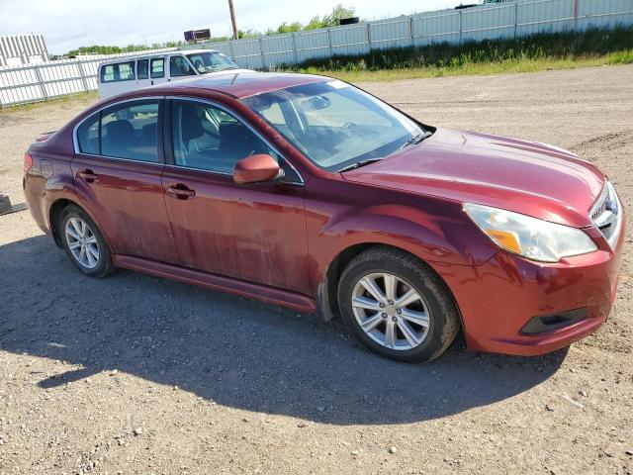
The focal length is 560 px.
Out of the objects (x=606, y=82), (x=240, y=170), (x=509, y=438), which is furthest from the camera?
(x=606, y=82)

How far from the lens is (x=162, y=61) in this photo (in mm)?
15883

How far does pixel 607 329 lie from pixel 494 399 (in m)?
1.04

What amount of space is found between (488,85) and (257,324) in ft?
46.3

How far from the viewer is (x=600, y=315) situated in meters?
3.09

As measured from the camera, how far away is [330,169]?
3.59m

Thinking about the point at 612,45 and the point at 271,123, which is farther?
the point at 612,45

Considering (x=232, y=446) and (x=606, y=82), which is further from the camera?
(x=606, y=82)

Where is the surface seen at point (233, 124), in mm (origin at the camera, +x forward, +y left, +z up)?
(3936, 577, 791)

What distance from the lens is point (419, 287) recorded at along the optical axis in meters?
3.18

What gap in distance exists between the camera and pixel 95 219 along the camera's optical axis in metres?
4.88

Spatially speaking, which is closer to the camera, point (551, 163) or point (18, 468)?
point (18, 468)

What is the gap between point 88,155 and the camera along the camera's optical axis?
4.86 metres

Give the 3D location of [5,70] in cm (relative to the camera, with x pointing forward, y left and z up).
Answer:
(2545, 1406, 753)

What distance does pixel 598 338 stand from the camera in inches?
136

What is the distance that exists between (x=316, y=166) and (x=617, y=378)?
2.11 metres

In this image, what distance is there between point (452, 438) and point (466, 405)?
0.29 meters

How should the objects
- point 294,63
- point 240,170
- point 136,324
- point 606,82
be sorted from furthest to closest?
point 294,63 > point 606,82 > point 136,324 > point 240,170

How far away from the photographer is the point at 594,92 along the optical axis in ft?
40.8

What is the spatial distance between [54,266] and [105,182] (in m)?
1.56

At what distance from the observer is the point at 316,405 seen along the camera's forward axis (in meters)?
3.20

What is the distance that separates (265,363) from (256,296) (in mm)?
496

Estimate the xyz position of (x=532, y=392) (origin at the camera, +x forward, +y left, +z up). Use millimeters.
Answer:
(3088, -1185, -849)
